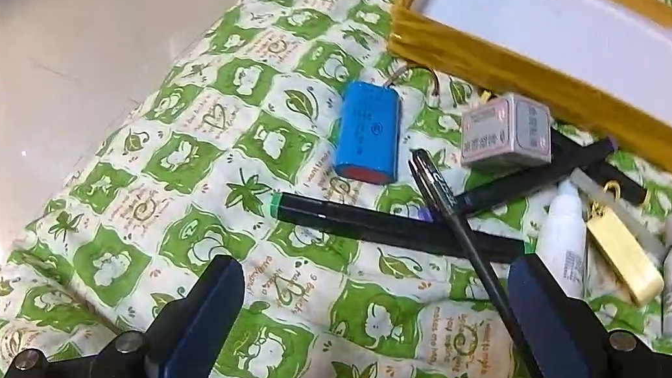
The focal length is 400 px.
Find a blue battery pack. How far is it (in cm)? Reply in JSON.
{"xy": [368, 137], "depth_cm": 23.8}
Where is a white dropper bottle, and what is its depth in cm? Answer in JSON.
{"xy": [562, 239], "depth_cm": 20.0}
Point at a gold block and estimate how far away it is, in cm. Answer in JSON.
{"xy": [623, 262], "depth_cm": 18.2}
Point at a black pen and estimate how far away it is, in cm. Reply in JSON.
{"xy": [464, 226], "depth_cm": 20.4}
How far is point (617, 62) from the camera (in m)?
0.334
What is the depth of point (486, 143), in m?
0.222
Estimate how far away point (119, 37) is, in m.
1.103
